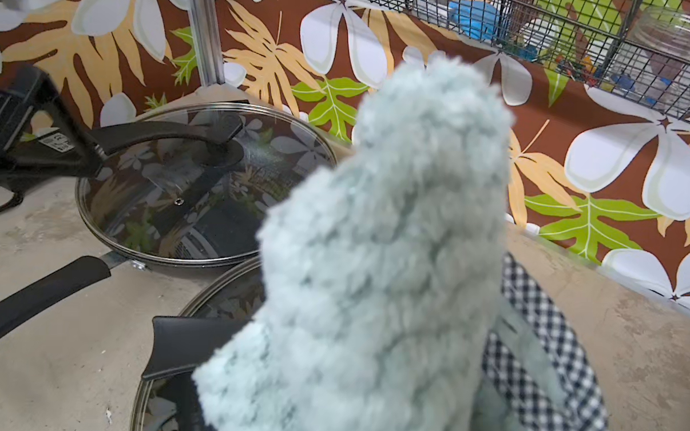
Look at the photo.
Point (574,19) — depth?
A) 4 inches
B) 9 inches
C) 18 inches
C
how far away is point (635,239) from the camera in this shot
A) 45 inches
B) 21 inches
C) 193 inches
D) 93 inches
B
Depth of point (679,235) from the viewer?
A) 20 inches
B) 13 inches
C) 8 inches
A
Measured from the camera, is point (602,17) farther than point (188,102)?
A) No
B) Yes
A
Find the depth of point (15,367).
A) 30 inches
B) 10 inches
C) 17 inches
C
